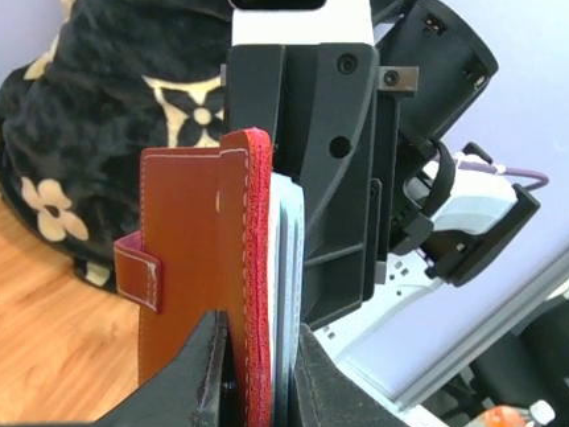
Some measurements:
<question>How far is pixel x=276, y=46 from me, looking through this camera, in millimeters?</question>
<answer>218 millimeters.</answer>
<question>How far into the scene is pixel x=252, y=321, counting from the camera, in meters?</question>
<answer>0.113 meters.</answer>
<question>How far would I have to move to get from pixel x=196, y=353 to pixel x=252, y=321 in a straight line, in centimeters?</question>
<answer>1.3 centimeters.</answer>
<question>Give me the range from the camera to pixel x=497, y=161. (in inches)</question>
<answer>32.1 inches.</answer>
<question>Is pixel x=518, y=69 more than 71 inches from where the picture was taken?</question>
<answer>No.</answer>
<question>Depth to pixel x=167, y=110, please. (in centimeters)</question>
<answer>65.8 centimeters.</answer>
